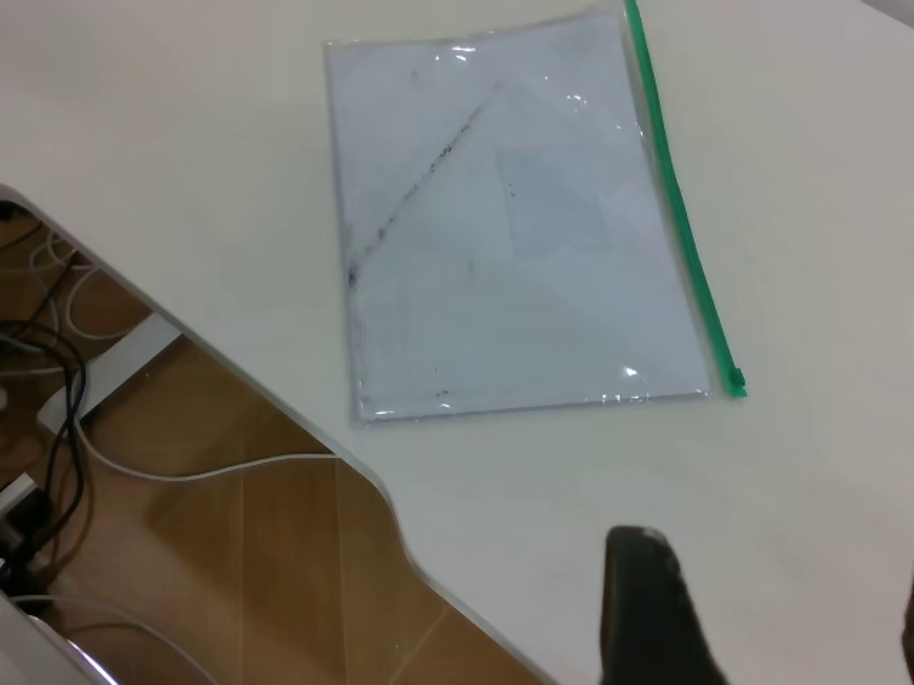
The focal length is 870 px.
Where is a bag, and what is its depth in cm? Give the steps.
Pixel: (514, 229)
Edges: (339, 228), (661, 201)
Apparent size = sqrt((661 - 339)^2 + (228 - 201)^2) = 323 px
Actual size: about 22.0 cm
Distance = focal length * actual size / apparent size = 870 * 22.0 / 323 = 59.3 cm
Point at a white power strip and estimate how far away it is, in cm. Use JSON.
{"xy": [106, 374], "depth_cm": 146.6}
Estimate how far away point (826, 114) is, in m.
0.65
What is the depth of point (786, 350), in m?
0.55
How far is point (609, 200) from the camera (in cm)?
59.8
